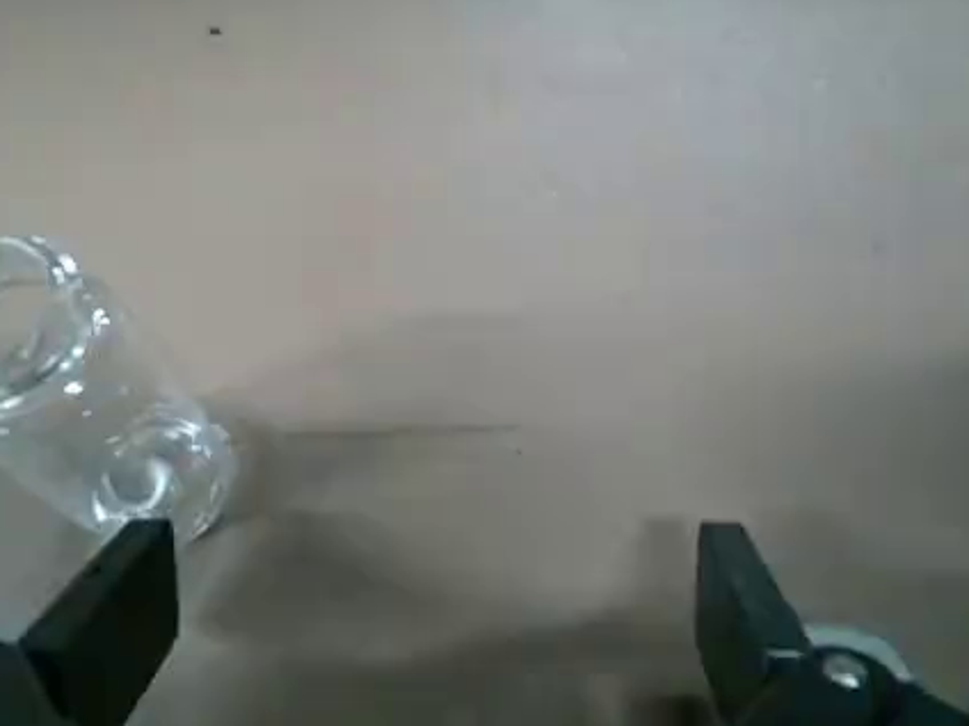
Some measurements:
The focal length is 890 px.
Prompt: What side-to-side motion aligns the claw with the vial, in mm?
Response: 63 left

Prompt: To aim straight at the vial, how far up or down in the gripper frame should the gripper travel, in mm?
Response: 38 up

